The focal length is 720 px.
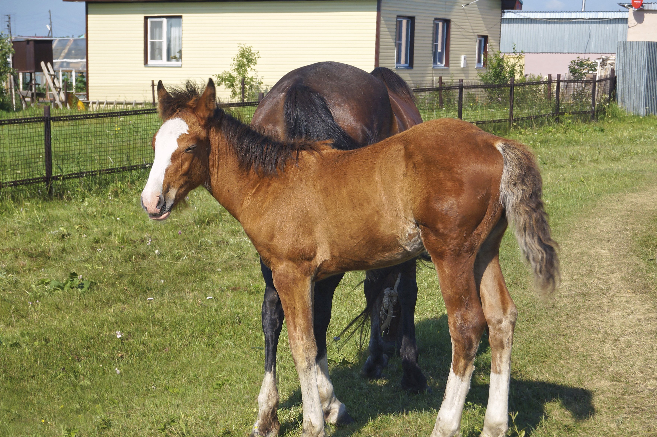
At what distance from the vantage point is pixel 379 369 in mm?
5641

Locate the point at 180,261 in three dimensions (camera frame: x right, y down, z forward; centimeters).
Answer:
(-164, 48, 809)

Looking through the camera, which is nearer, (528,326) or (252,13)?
(528,326)

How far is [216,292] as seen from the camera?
7.28m

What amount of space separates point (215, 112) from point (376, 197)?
3.56 feet

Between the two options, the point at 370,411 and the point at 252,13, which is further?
the point at 252,13

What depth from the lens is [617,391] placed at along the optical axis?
4.79 meters

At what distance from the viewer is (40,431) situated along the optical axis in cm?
463

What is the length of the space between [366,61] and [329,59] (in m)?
1.26

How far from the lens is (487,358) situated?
5.78m

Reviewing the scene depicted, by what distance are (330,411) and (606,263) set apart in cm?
436

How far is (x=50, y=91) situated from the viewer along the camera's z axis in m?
29.9

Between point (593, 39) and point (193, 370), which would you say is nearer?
point (193, 370)

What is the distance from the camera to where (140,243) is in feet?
28.0

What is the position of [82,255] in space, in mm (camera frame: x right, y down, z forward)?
(-2713, 417, 8077)

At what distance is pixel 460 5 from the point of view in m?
26.1

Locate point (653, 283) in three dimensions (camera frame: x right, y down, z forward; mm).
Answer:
(3203, 635, 6885)

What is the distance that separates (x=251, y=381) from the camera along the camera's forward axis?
17.6 ft

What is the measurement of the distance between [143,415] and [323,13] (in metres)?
19.5

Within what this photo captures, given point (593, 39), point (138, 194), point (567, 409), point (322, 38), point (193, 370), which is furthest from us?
point (593, 39)

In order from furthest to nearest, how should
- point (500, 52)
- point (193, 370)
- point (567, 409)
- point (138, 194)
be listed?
point (500, 52) > point (138, 194) > point (193, 370) > point (567, 409)

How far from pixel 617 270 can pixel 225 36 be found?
19.3 meters

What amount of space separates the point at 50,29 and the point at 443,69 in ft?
209
